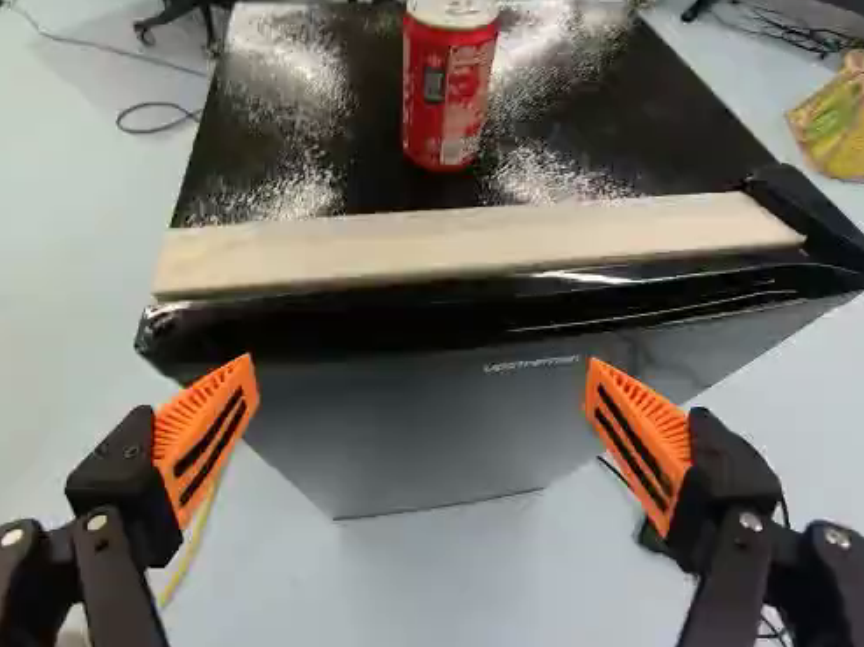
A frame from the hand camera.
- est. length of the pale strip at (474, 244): 42.8 cm
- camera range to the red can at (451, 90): 25.8 cm
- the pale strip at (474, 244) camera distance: 27.6 cm
